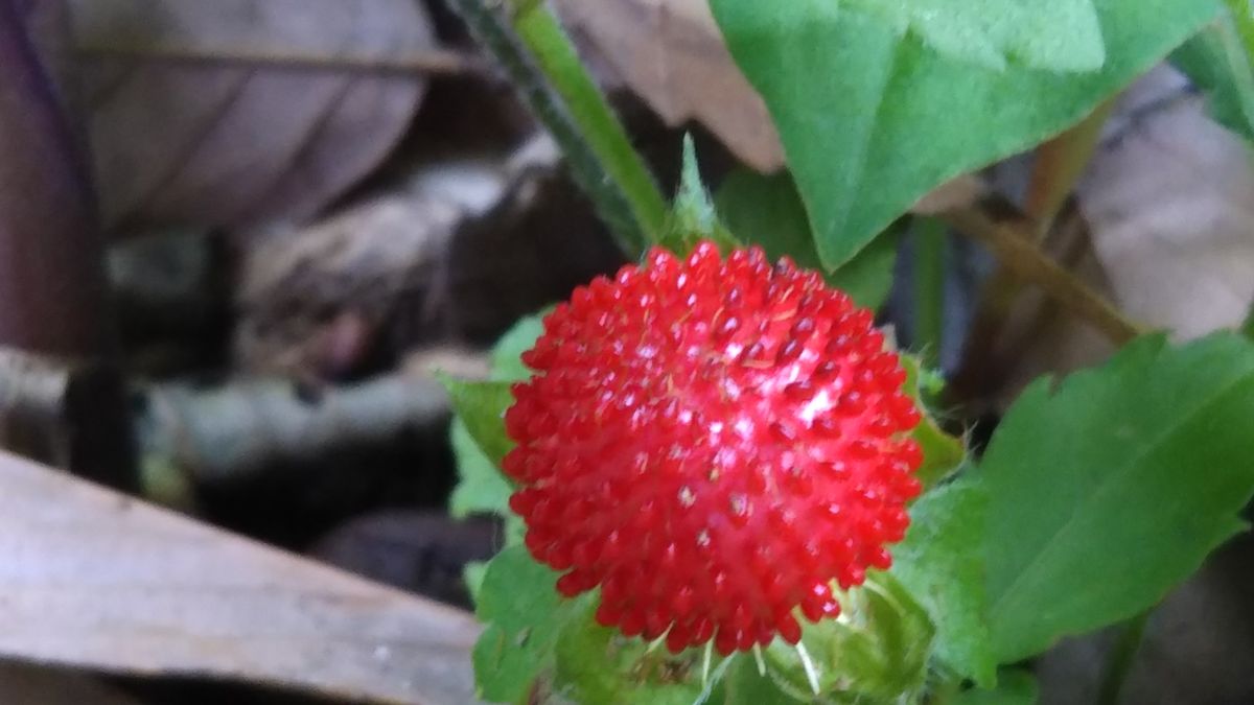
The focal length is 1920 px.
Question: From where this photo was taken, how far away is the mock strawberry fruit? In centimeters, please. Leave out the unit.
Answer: 5.5

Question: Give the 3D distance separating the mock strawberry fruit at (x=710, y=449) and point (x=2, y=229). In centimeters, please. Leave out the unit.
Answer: 3.9

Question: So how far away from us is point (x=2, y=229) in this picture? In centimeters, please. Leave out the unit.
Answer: 8.1

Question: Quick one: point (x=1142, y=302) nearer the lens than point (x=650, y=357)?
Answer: No

